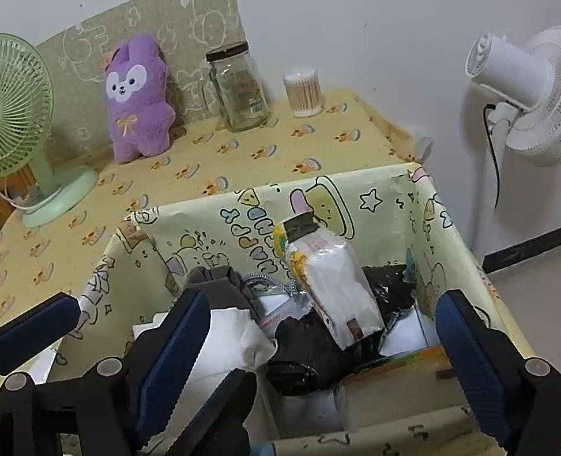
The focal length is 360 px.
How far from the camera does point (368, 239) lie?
0.740 ft

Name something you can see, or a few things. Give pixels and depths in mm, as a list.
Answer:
- yellow cartoon-print fabric box (210, 225): 226 mm
- colourful tissue pack (331, 283): 151 mm
- black bag (308, 341): 167 mm
- white floor fan (538, 93): 480 mm
- white paper pack (233, 341): 180 mm
- purple plush (135, 116): 562 mm

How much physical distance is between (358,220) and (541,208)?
3.431 ft

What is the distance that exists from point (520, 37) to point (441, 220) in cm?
76.8

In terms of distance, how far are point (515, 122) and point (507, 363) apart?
0.66 meters

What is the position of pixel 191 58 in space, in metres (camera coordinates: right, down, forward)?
(-0.180, -0.321, 0.616)

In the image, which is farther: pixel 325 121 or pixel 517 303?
pixel 517 303

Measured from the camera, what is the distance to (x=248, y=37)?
60.1 centimetres

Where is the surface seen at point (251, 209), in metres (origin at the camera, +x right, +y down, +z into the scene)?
(-0.018, -0.011, 0.219)

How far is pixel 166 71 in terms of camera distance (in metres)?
0.58

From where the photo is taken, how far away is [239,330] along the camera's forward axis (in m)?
0.18

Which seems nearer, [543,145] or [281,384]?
[281,384]

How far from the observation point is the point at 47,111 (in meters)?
0.44

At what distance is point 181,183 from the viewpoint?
1.586ft

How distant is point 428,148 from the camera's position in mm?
760

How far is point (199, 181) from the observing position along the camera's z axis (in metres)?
0.47

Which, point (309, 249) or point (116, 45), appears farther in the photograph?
point (116, 45)

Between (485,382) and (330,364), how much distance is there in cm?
9.5
